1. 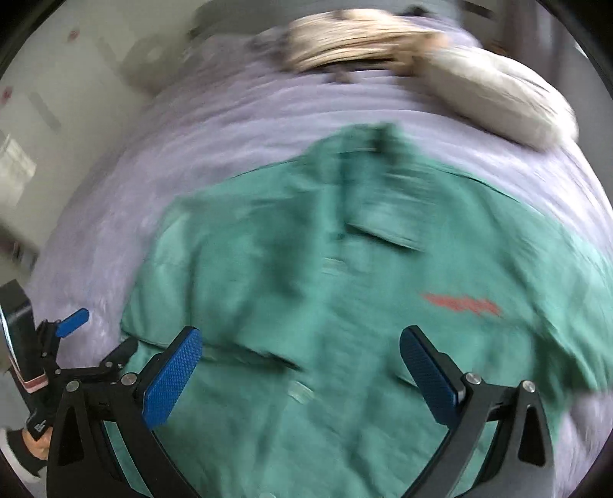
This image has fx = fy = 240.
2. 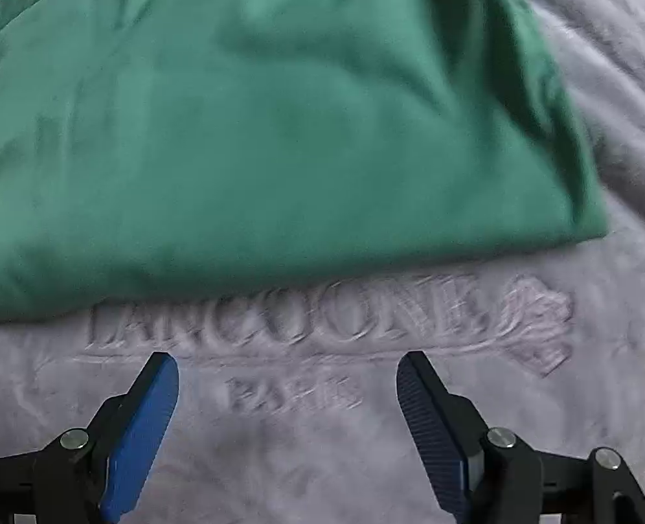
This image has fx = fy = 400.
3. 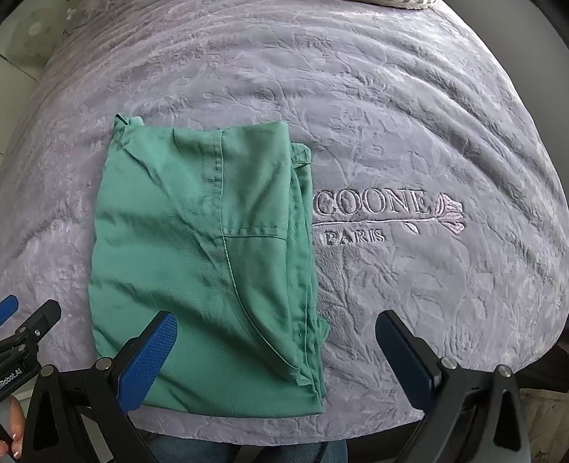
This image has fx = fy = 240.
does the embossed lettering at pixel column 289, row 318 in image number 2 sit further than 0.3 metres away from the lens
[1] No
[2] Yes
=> [1] No
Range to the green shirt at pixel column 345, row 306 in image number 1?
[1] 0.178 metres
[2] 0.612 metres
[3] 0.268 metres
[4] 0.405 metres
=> [1] 0.178 metres
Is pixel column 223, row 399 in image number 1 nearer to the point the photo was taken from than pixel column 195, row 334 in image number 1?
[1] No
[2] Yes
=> [1] No
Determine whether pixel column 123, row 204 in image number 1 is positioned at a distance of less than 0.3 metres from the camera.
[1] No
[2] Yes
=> [1] No
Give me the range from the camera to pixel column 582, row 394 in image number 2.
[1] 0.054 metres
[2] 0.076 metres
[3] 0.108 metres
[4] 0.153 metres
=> [4] 0.153 metres
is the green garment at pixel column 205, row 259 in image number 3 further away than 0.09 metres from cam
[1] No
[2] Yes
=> [2] Yes
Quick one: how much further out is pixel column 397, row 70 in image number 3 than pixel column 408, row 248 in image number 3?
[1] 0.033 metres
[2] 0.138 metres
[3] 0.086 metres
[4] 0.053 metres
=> [4] 0.053 metres
